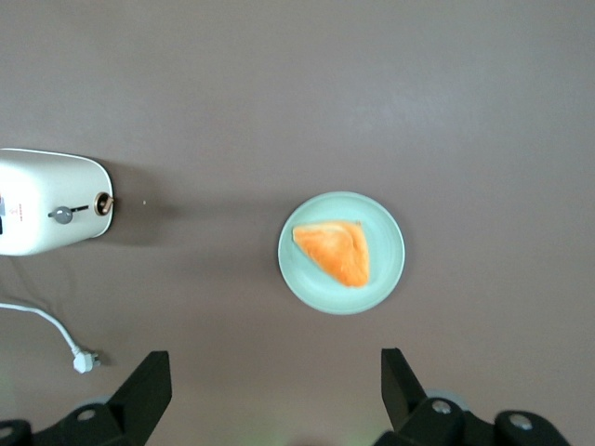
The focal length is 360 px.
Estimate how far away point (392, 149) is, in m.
0.55
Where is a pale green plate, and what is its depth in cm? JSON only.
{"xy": [310, 283], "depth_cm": 59.5}
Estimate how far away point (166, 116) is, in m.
0.57
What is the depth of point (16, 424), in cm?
9.3
